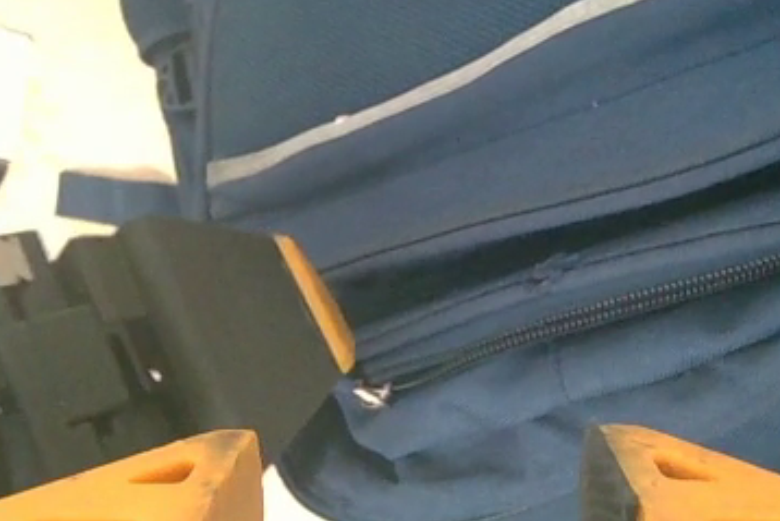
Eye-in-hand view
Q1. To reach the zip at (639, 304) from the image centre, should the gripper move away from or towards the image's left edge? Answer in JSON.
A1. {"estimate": "away from"}

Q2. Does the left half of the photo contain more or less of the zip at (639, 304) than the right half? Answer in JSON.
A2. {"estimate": "less"}

